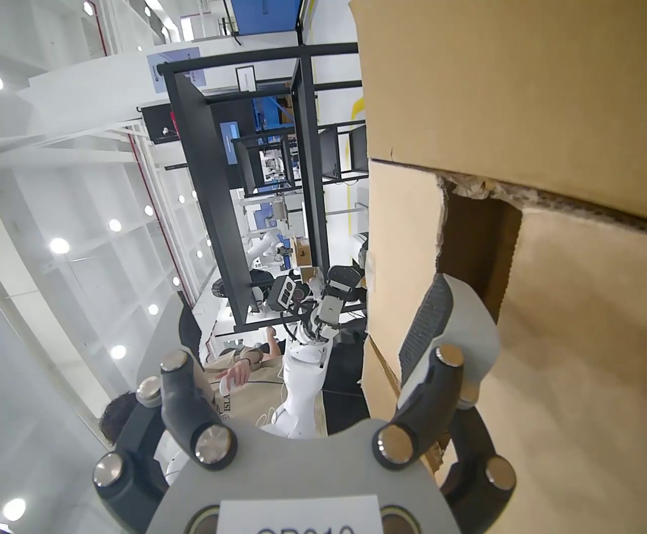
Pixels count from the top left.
### Say the depth of point (317,318).
444 millimeters

### What is the depth value of point (133,91)?
2925 millimeters

### Point (339,271) vs point (130,75): is the first one farther from the camera? Reply YES or NO.
NO

### Which of point (181,82) and point (449,65) is at the greater distance from the camera?
Point (181,82)

